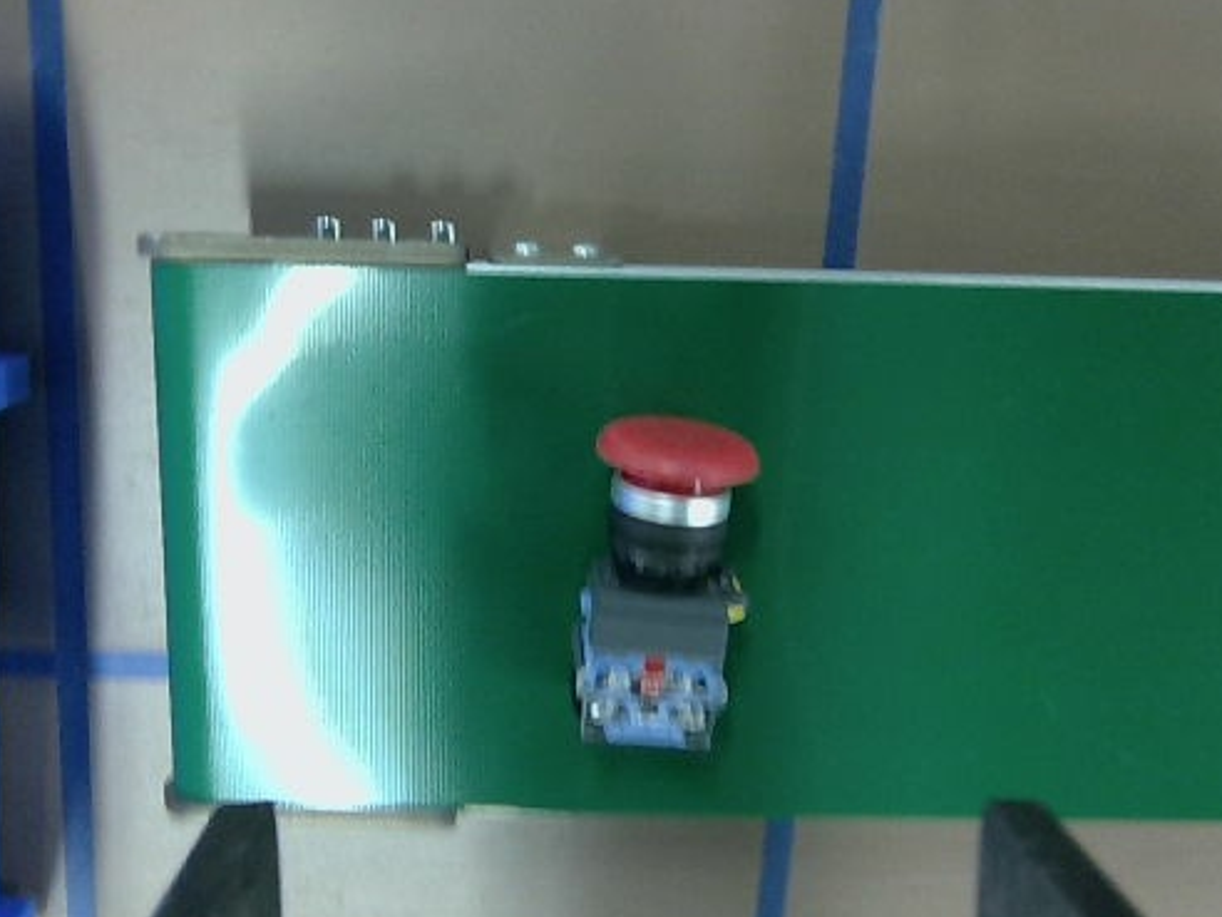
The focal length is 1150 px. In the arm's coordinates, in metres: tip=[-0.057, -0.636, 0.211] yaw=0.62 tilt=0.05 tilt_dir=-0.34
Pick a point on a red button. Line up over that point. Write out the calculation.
Red button: pixel (674, 456)
Spot straight below the gripper: (587, 549)
Gap right in the picture ≈ 0.021 m
Gap up in the picture ≈ 0.027 m
Picture right, in the arm's axes = (cos(yaw), sin(yaw)) = (cos(0.62), sin(0.62)) = (0.814, 0.581)
Picture up, in the arm's axes = (-sin(yaw), cos(yaw)) = (-0.581, 0.814)
Move = gap right × picture right + gap up × picture up = 0.021 × (0.814, 0.581) + 0.027 × (-0.581, 0.814) = (0.001, 0.034) m
Target = tip + move = (-0.057, -0.636) + (0.001, 0.034) = (-0.056, -0.602) m
Length of the move = √(0.001² + 0.034²) = 0.034 m
Lined up before moving (within 0.02 m)? 0.034 ≥ 0.02, so no
